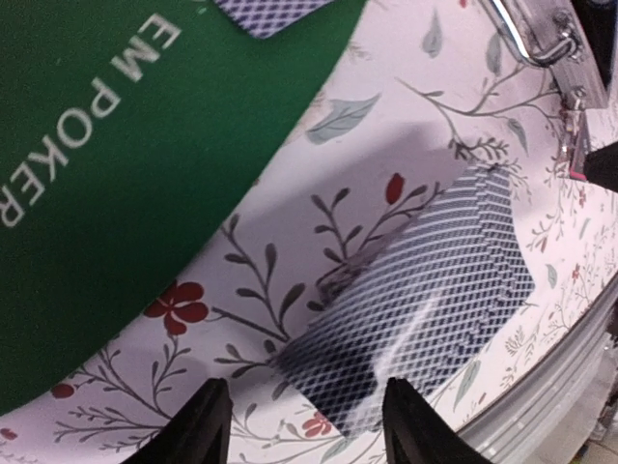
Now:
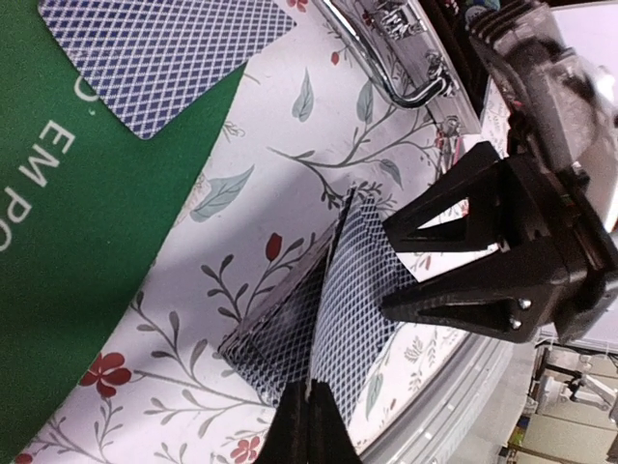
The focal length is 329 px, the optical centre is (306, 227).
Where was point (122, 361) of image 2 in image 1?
[200, 294]
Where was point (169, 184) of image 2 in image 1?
[285, 95]
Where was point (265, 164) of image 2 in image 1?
[391, 95]
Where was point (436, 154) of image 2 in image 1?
[561, 126]
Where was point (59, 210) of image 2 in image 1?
[152, 107]
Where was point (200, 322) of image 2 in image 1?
[300, 262]
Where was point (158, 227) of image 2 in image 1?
[267, 141]
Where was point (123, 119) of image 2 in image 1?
[237, 18]
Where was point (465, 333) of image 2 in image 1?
[564, 334]
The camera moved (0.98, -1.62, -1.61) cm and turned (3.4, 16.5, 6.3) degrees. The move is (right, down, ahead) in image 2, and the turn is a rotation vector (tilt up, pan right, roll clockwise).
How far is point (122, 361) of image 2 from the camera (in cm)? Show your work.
Match in image 1: (200, 294)
Lens distortion: too large to triangulate
Estimated depth ≈ 9.4 cm
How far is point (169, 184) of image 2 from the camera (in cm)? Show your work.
Match in image 1: (285, 95)
Lens distortion: too large to triangulate
Estimated depth ≈ 10.2 cm
